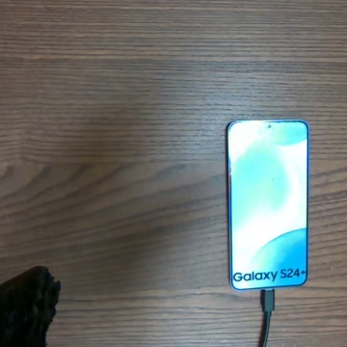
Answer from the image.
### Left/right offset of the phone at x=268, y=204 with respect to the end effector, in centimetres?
I'd say 5.7 centimetres to the right.

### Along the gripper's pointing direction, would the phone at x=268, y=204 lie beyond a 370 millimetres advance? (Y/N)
N

